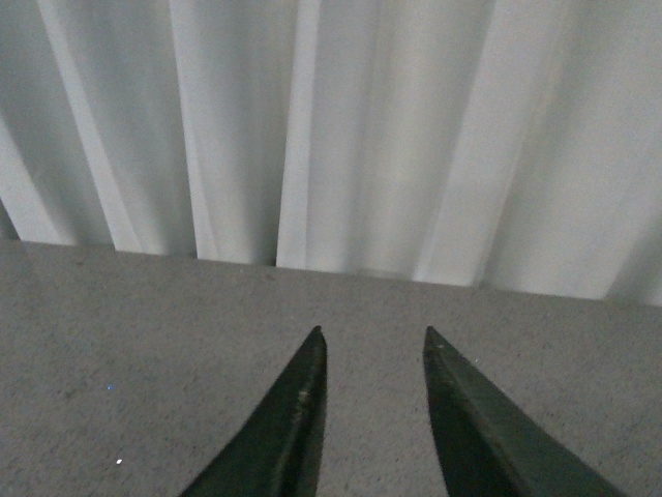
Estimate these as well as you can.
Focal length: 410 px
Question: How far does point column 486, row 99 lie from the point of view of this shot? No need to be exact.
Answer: 44 centimetres

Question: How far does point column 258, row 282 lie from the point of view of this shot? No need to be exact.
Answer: 59 centimetres

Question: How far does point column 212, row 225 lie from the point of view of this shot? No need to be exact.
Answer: 57 centimetres

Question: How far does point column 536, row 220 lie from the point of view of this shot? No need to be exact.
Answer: 53 centimetres

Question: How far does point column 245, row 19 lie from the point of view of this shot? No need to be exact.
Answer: 44 centimetres

